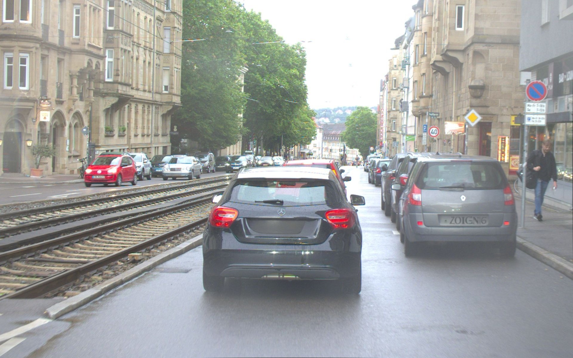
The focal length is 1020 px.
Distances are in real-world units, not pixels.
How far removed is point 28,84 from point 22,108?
1.23 metres

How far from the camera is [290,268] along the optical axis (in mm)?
10537

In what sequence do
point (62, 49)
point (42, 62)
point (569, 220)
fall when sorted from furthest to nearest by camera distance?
point (62, 49)
point (42, 62)
point (569, 220)

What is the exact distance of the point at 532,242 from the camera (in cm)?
1781

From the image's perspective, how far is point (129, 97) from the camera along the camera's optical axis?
72.9 metres

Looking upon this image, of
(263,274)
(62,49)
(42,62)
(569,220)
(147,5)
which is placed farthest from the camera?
(147,5)

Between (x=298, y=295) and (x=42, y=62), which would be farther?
(x=42, y=62)

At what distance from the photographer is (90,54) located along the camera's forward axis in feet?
200

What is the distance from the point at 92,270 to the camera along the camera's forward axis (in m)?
13.6

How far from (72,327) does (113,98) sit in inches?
2424

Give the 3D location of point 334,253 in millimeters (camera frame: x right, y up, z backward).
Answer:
(515, -810, -10662)

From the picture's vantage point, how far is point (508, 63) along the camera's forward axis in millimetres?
51087

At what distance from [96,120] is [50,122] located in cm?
873

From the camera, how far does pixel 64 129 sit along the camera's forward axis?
60.6 meters

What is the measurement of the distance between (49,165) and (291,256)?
4745 centimetres

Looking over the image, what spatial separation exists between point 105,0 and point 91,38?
3.76 m

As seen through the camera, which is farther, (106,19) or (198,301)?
(106,19)

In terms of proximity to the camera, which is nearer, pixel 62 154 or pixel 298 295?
pixel 298 295

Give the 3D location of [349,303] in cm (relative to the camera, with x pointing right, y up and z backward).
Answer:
(68, -134, -1072)

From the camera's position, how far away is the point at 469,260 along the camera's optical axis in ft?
51.0

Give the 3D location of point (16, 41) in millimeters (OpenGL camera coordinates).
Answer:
(-13805, 6833, -52583)

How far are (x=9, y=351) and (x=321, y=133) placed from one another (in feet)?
13.7

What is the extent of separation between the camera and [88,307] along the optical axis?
10.2m
